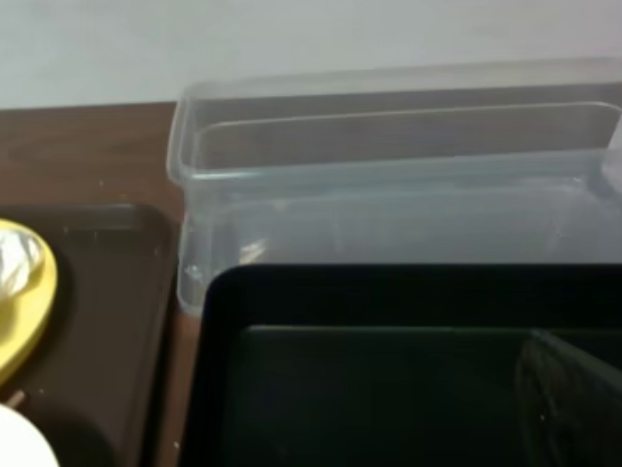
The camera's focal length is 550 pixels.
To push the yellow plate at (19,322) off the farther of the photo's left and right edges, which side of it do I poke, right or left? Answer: Left.
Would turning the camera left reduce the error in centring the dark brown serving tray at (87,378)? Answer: Yes.
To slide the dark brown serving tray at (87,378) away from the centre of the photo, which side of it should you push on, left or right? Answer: Right.
